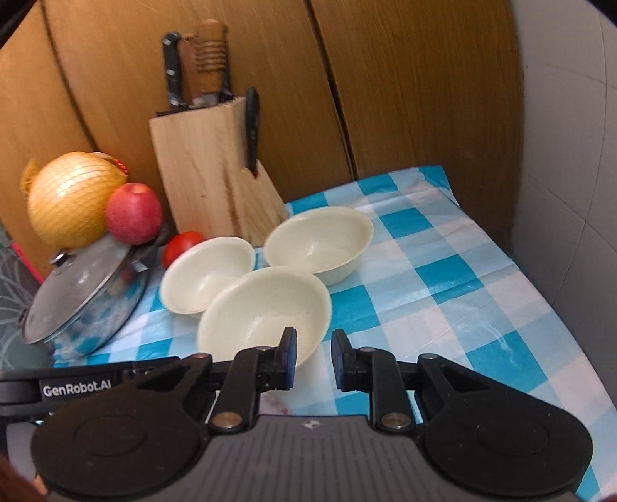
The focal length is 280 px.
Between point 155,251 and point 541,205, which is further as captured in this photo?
point 541,205

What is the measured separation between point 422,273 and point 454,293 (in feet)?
0.137

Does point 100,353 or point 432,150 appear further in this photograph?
point 432,150

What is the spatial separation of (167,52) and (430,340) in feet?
1.391

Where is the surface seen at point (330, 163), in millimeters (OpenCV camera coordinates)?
(32, -167, 437)

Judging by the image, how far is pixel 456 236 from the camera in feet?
1.016

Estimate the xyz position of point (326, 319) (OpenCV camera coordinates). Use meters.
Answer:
(0.012, 0.038, 0.210)

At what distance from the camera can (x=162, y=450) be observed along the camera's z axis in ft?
0.137

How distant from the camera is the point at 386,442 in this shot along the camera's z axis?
1.91 inches

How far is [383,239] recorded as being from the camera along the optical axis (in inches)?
13.41

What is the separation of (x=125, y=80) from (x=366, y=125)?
0.376 m

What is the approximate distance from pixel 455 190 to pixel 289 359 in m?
0.516

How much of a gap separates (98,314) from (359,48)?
0.496 m

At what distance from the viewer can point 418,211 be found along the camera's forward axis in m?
0.367

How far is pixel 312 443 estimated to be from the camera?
4.9 cm

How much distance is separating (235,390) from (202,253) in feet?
0.978

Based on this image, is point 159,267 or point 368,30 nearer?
point 368,30

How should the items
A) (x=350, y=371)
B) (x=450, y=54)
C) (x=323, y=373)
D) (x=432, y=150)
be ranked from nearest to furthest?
(x=350, y=371) → (x=323, y=373) → (x=450, y=54) → (x=432, y=150)

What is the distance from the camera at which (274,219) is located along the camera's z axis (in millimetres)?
382

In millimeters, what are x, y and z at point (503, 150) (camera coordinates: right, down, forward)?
(380, -233, 439)

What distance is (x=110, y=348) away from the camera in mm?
313

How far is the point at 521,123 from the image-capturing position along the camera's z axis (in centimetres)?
40.2

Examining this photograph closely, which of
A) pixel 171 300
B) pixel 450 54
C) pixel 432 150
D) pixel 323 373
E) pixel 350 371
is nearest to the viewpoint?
pixel 350 371
